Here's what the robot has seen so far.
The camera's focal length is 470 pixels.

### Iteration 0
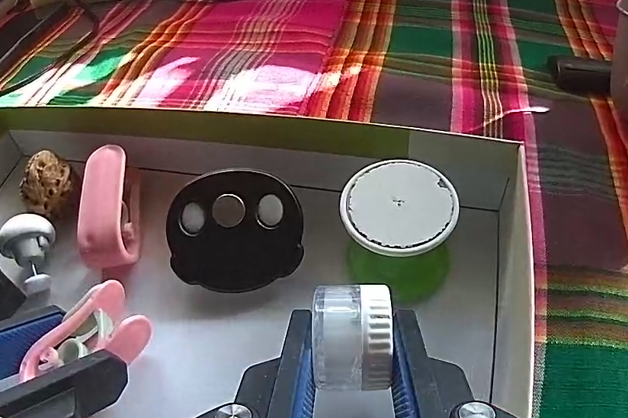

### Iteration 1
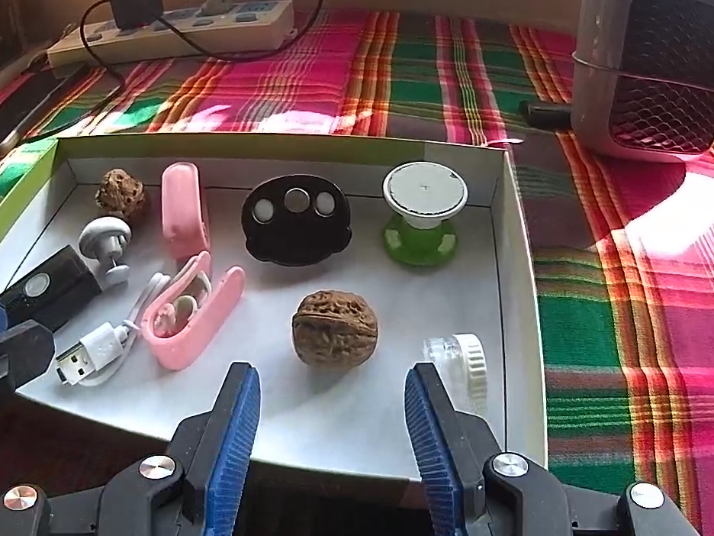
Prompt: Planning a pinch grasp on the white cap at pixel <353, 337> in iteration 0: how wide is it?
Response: Close to 0.7 in.

